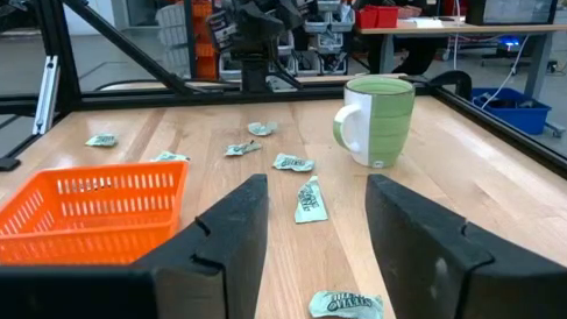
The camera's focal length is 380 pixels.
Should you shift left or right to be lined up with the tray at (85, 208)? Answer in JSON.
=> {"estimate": "left"}
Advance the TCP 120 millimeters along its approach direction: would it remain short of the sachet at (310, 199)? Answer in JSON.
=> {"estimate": true}
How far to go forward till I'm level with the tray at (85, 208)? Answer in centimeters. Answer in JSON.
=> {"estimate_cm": 23.8}
